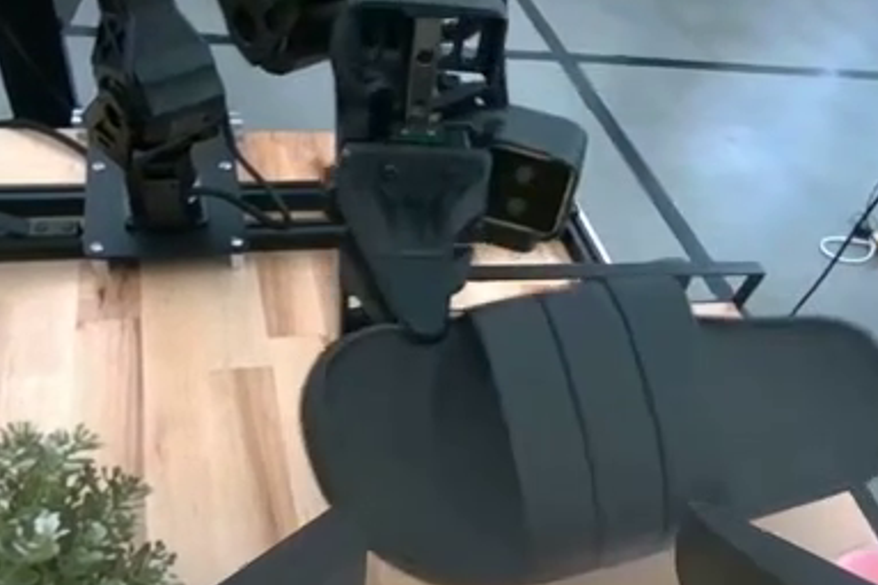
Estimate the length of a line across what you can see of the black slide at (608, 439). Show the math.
True span ≈ 9.7 cm
Opposite edges: (576, 287), (633, 556)
Span in pixels = √((633 − 576)² + (556 − 287)²) = 275 px
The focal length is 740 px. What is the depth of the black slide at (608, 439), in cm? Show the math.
Distance = focal length × true span / span in pixels = 740 × 9.7 / 275 = 26.1 cm
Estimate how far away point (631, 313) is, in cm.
26.3
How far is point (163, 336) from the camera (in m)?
0.571
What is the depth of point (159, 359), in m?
0.556
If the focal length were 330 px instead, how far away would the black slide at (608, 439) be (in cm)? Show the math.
Distance = focal length × true span / span in pixels = 330 × 9.7 / 275 = 11.6 cm
